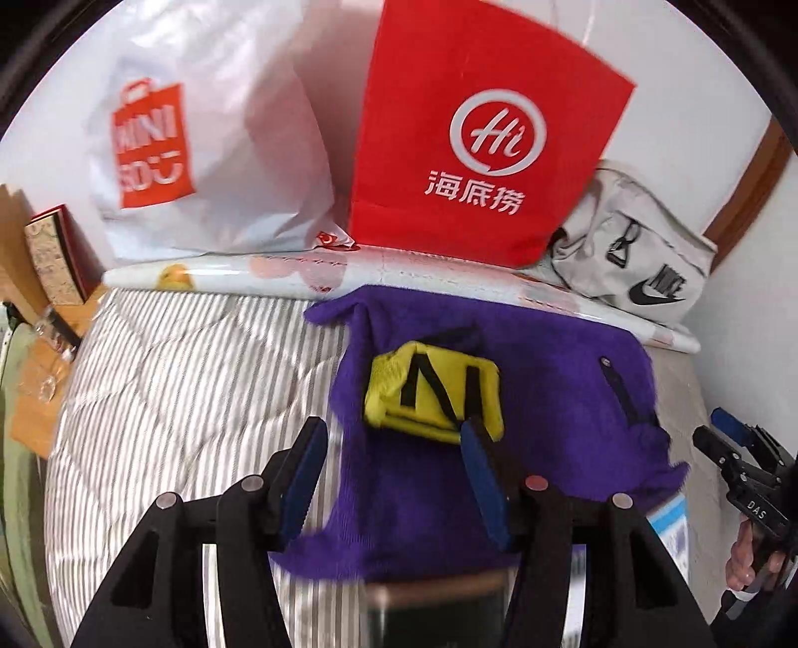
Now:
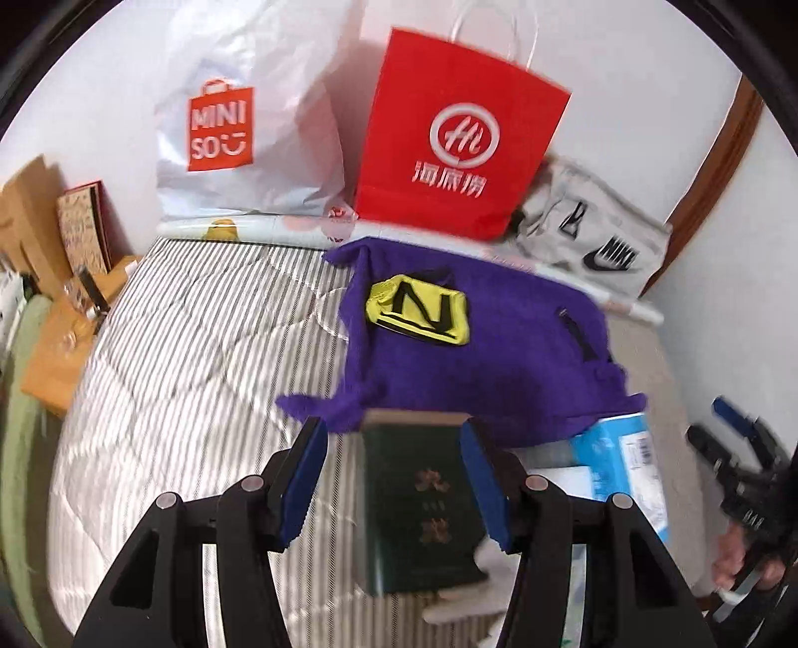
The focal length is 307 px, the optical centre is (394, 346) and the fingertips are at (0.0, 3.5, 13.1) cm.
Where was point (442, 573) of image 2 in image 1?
out of view
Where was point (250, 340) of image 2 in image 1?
[217, 444]
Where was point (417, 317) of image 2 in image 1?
[435, 408]
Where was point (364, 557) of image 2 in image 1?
out of view
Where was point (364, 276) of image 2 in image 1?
[362, 350]
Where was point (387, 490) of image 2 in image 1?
out of view
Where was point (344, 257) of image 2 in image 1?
[334, 317]
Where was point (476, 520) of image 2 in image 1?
out of view
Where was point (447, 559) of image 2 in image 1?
out of view
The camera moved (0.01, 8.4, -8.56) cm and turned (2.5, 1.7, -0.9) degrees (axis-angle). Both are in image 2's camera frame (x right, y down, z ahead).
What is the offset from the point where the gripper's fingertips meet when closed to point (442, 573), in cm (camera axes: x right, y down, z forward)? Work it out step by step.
Same point in image 1: out of view, so can't triangulate
Depth by eye ≈ 14.3 cm
Right of the camera ≈ 2.8 cm
Down from the camera ≈ 13.4 cm
From the fingertips = (right, down, depth) − fingertips = (2.8, 13.4, 14.3) − (0.0, 3.5, 13.1) = (2.8, 9.9, 1.2) cm
Between the fingers? no
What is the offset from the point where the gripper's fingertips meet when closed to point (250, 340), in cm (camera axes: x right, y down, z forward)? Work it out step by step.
Same point in image 1: (217, 444)
Lens distortion: too large to triangulate
Depth by eye ≈ 26.8 cm
Right of the camera ≈ -13.7 cm
Down from the camera ≈ -0.6 cm
From the fingertips = (right, down, depth) − fingertips = (-13.7, -0.6, 26.8) − (0.0, 3.5, 13.1) = (-13.7, -4.1, 13.7) cm
Between the fingers? no
